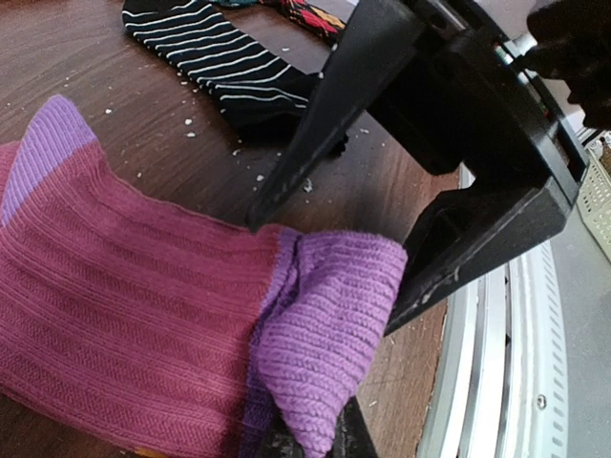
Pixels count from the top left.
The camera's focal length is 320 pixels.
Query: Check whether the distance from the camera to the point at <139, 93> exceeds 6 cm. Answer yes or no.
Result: Yes.
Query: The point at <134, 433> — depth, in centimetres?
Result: 6.6 cm.
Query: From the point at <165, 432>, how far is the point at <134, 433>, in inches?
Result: 0.4 in.
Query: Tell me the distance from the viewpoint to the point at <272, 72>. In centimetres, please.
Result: 19.5 cm.
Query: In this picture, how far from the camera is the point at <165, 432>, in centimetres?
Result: 7.0 cm.
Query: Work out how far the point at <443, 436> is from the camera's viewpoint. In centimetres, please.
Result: 11.6 cm.
